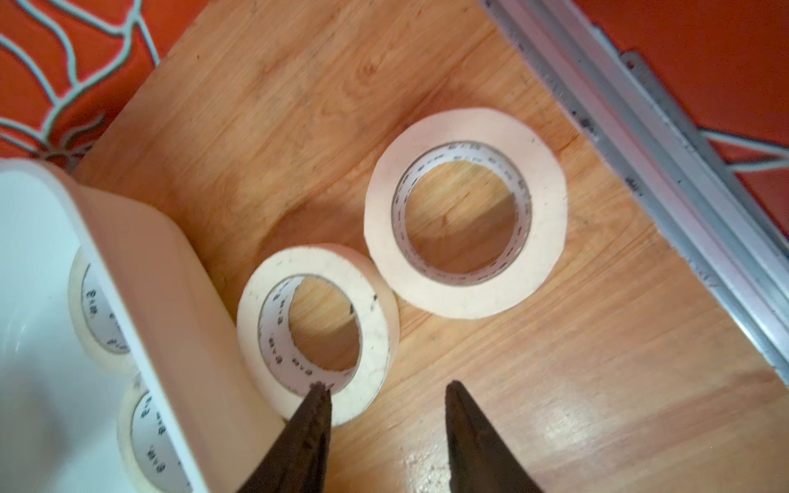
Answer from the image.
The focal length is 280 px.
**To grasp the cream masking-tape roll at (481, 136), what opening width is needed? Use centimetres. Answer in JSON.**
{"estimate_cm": 11.9}

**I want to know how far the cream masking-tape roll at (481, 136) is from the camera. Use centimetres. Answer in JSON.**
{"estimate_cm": 16.4}

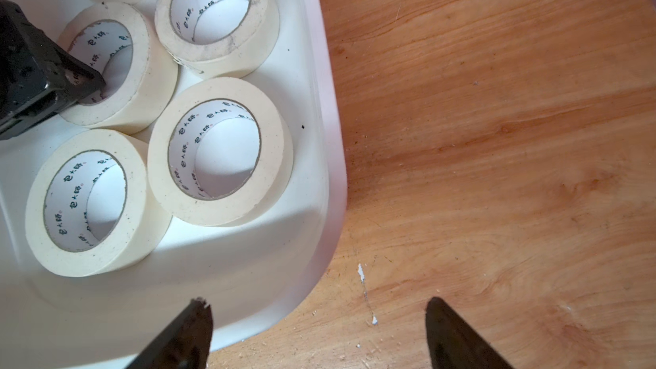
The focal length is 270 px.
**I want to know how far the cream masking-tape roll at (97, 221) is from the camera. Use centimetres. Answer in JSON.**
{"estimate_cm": 20.8}

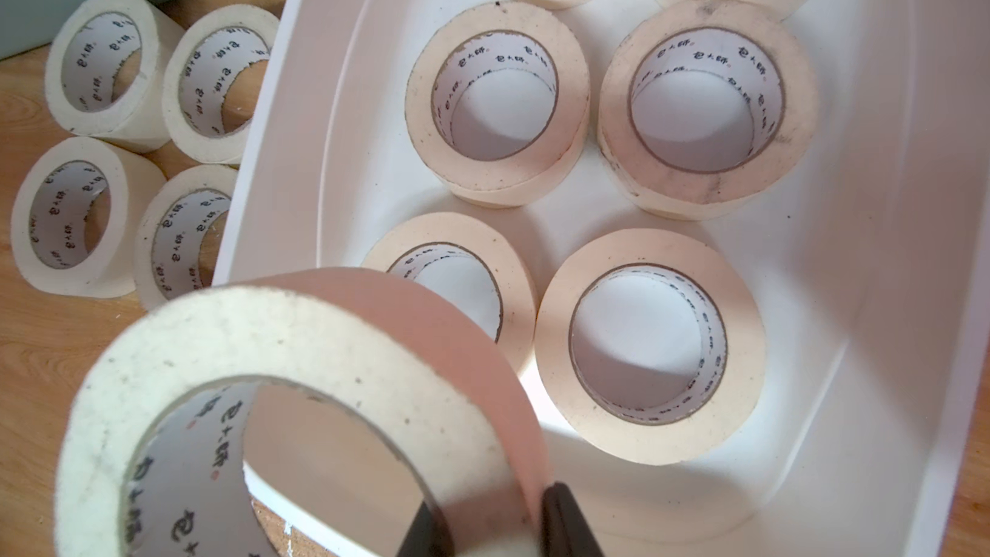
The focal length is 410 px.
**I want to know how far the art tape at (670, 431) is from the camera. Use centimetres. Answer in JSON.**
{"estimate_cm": 18.8}

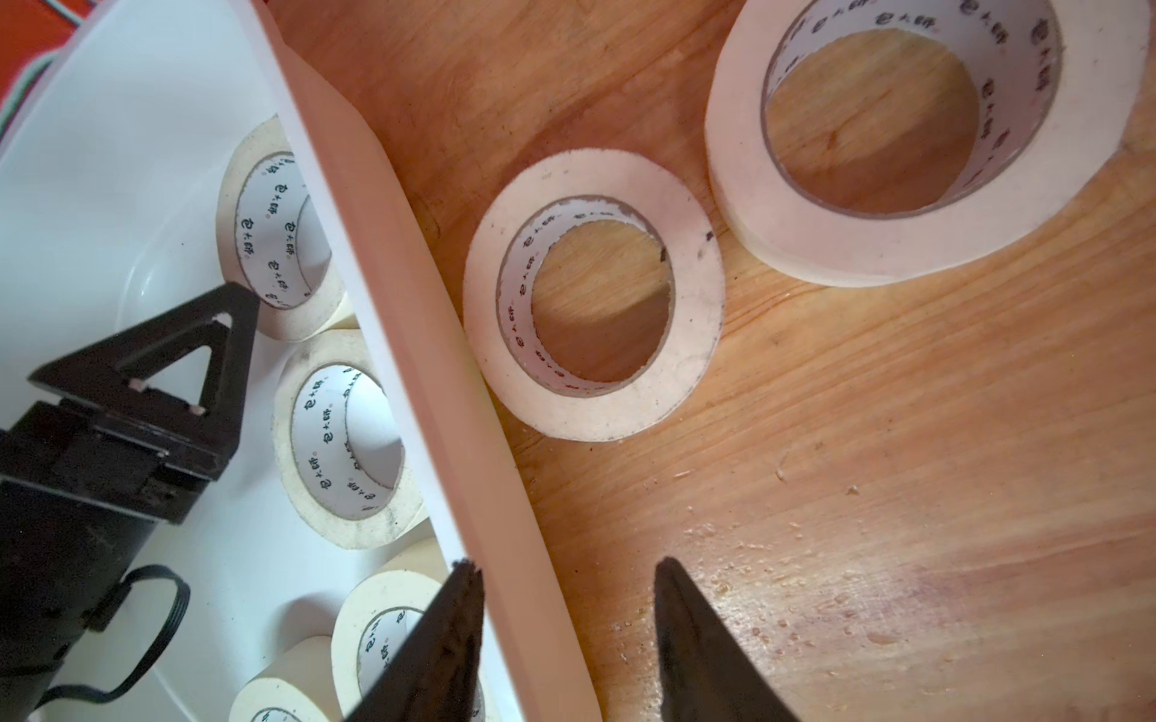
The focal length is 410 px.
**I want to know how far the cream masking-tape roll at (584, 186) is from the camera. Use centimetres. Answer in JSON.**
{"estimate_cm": 17.1}

